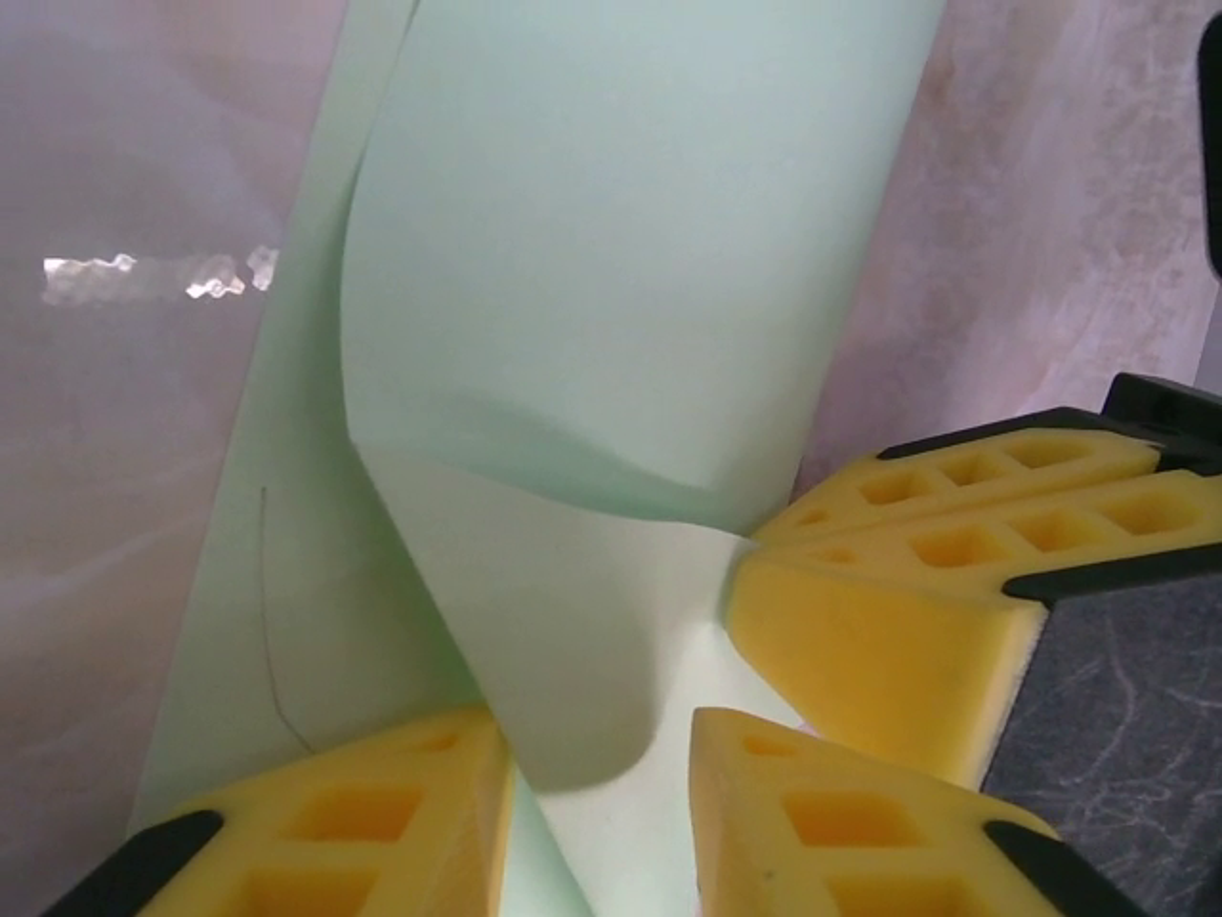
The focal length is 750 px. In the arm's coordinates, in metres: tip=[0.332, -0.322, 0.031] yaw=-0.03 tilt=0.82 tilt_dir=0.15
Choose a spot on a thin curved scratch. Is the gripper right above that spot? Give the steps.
Thin curved scratch: pixel (264, 629)
Spot straight below the gripper: (562, 712)
Gap right in the picture ≈ -0.033 m
Gap up in the picture ≈ 0.023 m
Picture right, in the arm's axes = (cos(yaw), sin(yaw)) = (cos(-0.03), sin(-0.03)) = (1.000, -0.030)
Picture up, in the arm's axes = (-sin(yaw), cos(yaw)) = (0.030, 1.000)
Move = gap right × picture right + gap up × picture up = -0.033 × (1.000, -0.030) + 0.023 × (0.030, 1.000) = (-0.032, 0.024) m
New position = tip + move = (0.332, -0.322) + (-0.032, 0.024) = (0.300, -0.298) m
Distance to move = √((-0.032)² + 0.024²) = 0.040 m
Lined up (within 0.02 m)? 0.040 ≥ 0.02, so no
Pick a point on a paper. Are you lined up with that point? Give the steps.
Paper: pixel (617, 199)
Spot straight below the gripper: (562, 712)
Gap right in the picture ≈ 0.015 m
Gap up in the picture ≈ 0.063 m
Picture right, in the arm's axes = (cos(yaw), sin(yaw)) = (cos(-0.03), sin(-0.03)) = (1.000, -0.030)
Picture up, in the arm's axes = (-sin(yaw), cos(yaw)) = (0.030, 1.000)
Move = gap right × picture right + gap up × picture up = 0.015 × (1.000, -0.030) + 0.063 × (0.030, 1.000) = (0.017, 0.063) m
New position = tip + move = (0.332, -0.322) + (0.017, 0.063) = (0.349, -0.259) m
Distance to move = √(0.017² + 0.063²) = 0.065 m
Lined up (within 0.02 m)? 0.065 ≥ 0.02, so no
